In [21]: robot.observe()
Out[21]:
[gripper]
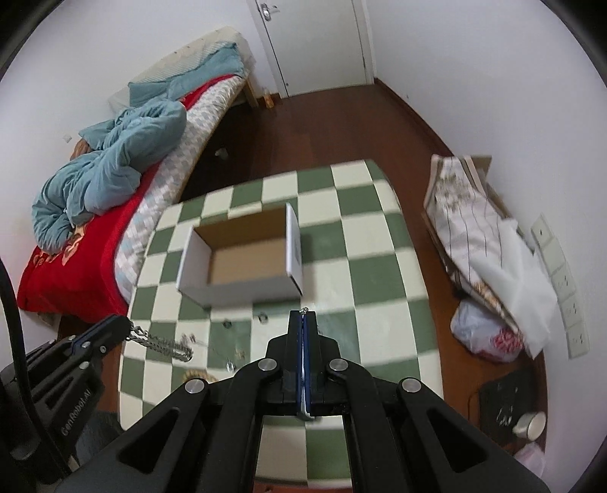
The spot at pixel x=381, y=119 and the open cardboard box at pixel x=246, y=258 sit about 155.6 centimetres from each other.
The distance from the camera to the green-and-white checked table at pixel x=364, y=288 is 33.2 centimetres.
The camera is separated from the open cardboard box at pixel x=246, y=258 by 40.6 centimetres.
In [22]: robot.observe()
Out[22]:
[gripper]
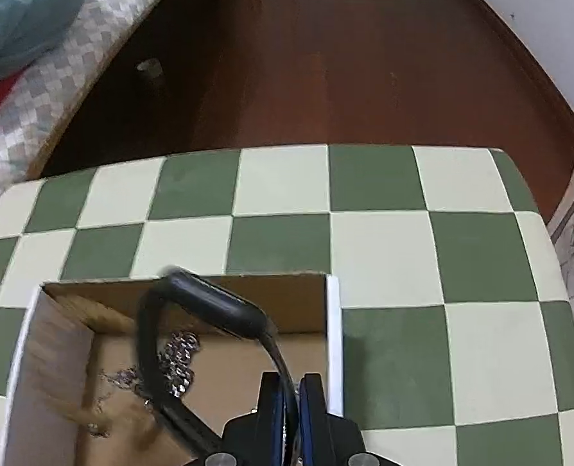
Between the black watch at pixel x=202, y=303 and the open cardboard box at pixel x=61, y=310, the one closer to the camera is the black watch.
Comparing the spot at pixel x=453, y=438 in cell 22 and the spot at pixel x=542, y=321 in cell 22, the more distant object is the spot at pixel x=542, y=321 in cell 22.
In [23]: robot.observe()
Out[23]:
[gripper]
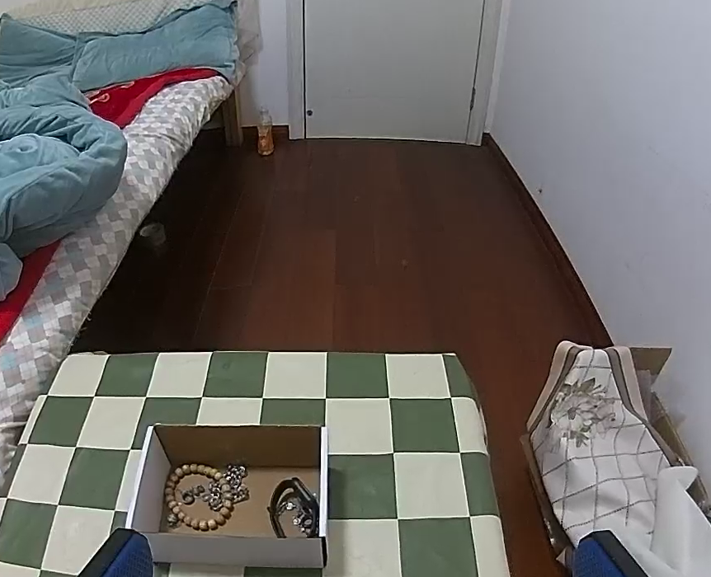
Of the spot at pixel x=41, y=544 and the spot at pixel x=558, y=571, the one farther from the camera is the spot at pixel x=558, y=571.
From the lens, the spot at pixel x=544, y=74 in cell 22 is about 106.4 centimetres away.
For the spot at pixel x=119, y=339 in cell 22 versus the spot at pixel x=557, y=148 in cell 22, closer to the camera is the spot at pixel x=119, y=339 in cell 22.
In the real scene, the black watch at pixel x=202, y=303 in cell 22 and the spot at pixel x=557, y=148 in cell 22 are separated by 124.0 centimetres, point to point.
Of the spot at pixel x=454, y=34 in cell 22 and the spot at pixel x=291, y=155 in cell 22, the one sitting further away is the spot at pixel x=454, y=34 in cell 22.
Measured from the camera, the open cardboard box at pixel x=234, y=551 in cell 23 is 40.6 centimetres away.
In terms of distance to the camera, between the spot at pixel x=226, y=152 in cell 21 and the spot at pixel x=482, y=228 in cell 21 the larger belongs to the spot at pixel x=226, y=152 in cell 21.
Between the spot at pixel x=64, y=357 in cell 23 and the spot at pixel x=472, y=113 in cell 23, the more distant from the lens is the spot at pixel x=472, y=113 in cell 23.
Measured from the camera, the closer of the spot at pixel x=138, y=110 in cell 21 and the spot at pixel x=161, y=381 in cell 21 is the spot at pixel x=161, y=381 in cell 21.
